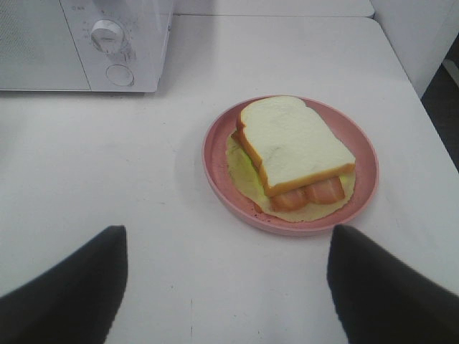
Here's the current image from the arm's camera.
Operator: The gripper should point straight at the microwave at (43, 43). How far must it move in each in-plane direction? Reply in plain English.
Robot: Pointing the fingers straight at the microwave at (43, 43) calls for a shift of 22.4cm to the left and 4.6cm up.
Operator: Along the direction of approach, how far does the sandwich at (293, 147) lie ahead of the tips? Reply in plain English.
Robot: To be level with the sandwich at (293, 147), the gripper must still advance 28.6cm.
Operator: How far to the side of the end effector does the round pink plate at (215, 158) lie? Reply in plain English.
Robot: Taken left-right from the claw, the round pink plate at (215, 158) is located 1.1cm to the left.
